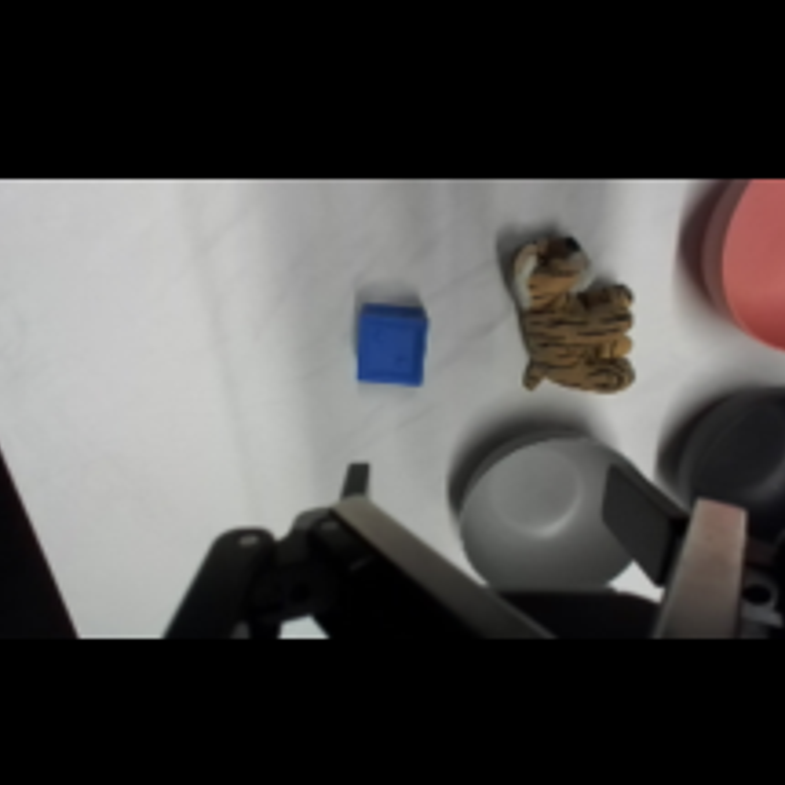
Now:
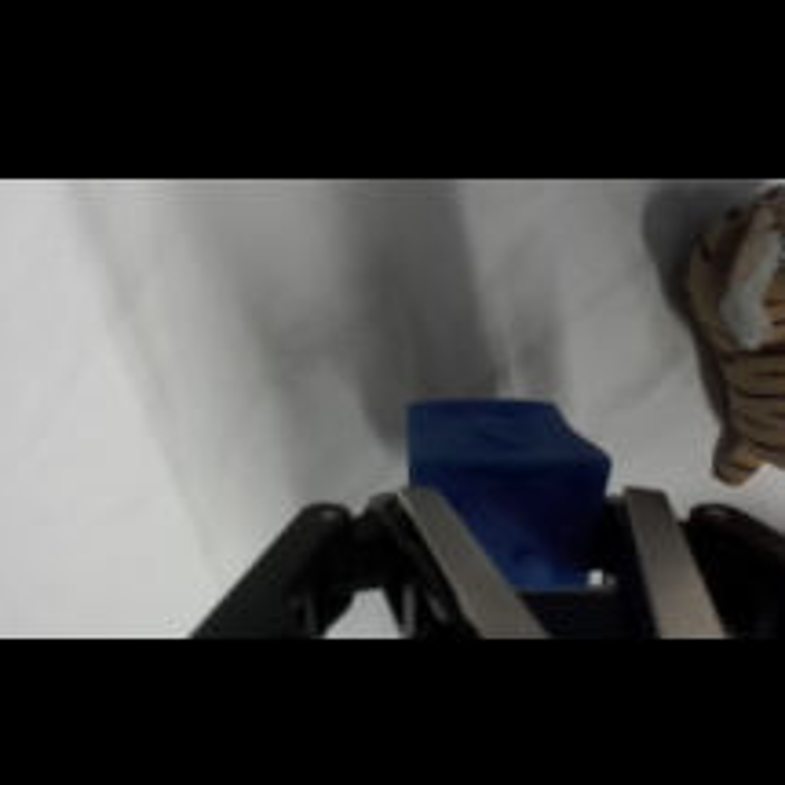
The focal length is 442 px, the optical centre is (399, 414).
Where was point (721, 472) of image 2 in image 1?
[526, 383]
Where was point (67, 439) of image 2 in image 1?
[171, 306]
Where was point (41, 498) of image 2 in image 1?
[149, 338]
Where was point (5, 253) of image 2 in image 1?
[160, 198]
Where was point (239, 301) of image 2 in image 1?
[280, 245]
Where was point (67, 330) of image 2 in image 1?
[184, 245]
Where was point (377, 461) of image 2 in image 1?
[342, 347]
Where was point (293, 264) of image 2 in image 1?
[312, 230]
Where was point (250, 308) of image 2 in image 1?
[285, 249]
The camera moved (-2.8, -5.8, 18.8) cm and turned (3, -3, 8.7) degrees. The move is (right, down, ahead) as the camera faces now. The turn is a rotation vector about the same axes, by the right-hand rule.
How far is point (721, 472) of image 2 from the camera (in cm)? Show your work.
Same point in image 1: (526, 383)
Lens distortion: small
Corrected for the turn = (526, 383) rotated by (-3, 3, -8.7) degrees = (546, 385)
Disparity in x = 546 - 721 = -175 px
Pixels from centre = 546 - 399 = 147 px
Depth = (focal length * move right - pixels from centre * move ahead) / disparity = (442 * (-2.8) - 147 * 18.8) / (-175) = (-1237.6 - 2763.6) / (-175) = -4001.2 / (-175) = 22.9 cm
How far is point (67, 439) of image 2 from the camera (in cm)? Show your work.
Same point in image 1: (171, 306)
Lens distortion: small
Corrected for the turn = (171, 306) rotated by (-3, 3, -8.7) degrees = (190, 365)
Disparity in x = 190 - 67 = 123 px
Pixels from centre = 190 - 399 = -209 px
Depth = (focal length * move right - pixels from centre * move ahead) / disparity = (442 * (-2.8) - (-209) * 18.8) / 123 = (-1237.6 - (-3929.2)) / 123 = 2691.6 / 123 = 21.9 cm
